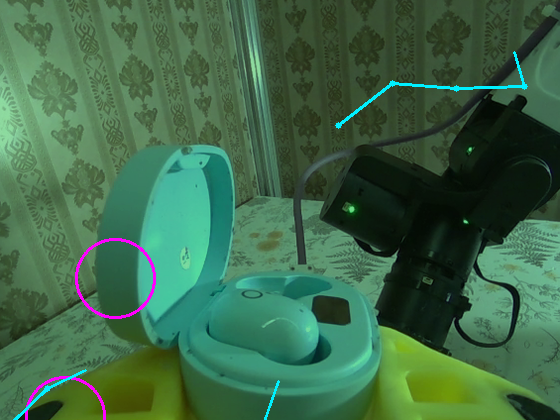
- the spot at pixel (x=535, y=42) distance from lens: 263 millimeters
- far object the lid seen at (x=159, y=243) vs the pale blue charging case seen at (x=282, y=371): the lid
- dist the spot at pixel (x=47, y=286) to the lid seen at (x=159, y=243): 556 millimeters
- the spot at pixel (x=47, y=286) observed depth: 536 millimeters
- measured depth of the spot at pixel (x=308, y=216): 752 millimeters
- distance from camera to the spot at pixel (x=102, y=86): 583 millimeters
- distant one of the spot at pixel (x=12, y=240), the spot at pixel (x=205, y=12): the spot at pixel (x=205, y=12)
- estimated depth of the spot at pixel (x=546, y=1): 558 millimeters
